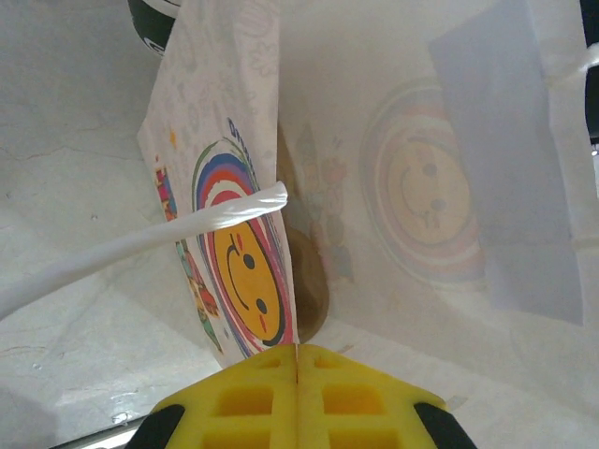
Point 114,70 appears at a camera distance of 30.8 cm.
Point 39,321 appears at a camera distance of 28.5 cm.
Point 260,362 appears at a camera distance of 8.0 cm.
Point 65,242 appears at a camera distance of 29.3 cm.
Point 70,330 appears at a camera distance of 29.3 cm.
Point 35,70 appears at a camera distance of 28.6 cm.
